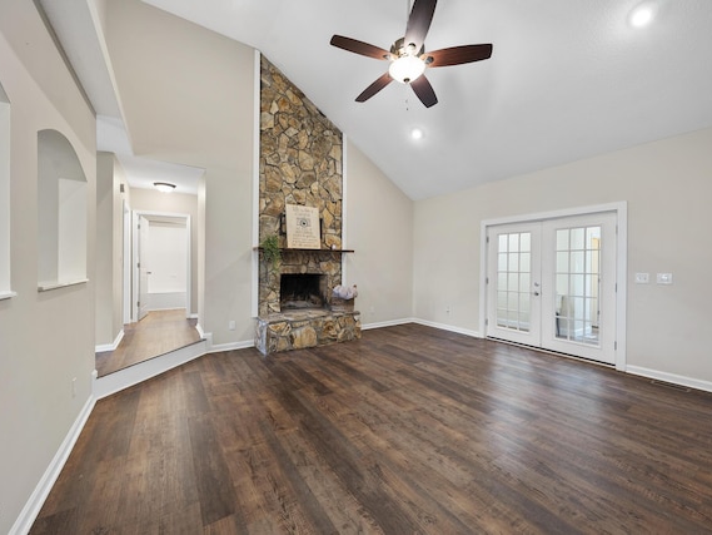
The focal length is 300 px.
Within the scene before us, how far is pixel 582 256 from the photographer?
13.3 feet

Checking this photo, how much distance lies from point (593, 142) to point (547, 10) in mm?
1730

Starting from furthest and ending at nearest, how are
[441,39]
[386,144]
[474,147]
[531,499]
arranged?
[386,144]
[474,147]
[441,39]
[531,499]

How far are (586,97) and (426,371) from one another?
3.61 metres

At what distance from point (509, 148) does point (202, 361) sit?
5.21 m

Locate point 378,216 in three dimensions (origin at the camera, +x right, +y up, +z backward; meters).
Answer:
(0.47, 1.06, -6.07)

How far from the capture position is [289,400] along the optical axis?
2816 mm

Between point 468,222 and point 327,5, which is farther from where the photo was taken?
point 468,222

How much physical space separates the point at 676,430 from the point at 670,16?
11.2 ft

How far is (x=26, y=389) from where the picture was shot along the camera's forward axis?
1556mm

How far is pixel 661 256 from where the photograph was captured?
338 centimetres

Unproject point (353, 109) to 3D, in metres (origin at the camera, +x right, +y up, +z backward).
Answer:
(-0.04, 2.64, -4.93)

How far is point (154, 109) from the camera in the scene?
380 centimetres

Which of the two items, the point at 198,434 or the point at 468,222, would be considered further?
the point at 468,222

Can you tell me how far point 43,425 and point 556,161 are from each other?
5.78 meters

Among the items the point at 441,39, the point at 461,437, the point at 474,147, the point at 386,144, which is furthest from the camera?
the point at 386,144

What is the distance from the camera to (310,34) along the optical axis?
13.4 feet

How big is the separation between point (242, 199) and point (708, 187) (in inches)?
221

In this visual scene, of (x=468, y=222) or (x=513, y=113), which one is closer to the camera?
(x=513, y=113)

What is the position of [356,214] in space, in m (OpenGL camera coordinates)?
(0.01, 1.03, -5.76)

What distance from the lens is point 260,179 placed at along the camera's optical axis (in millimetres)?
4656

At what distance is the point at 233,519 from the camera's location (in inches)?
59.3

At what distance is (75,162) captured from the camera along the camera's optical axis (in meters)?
2.36
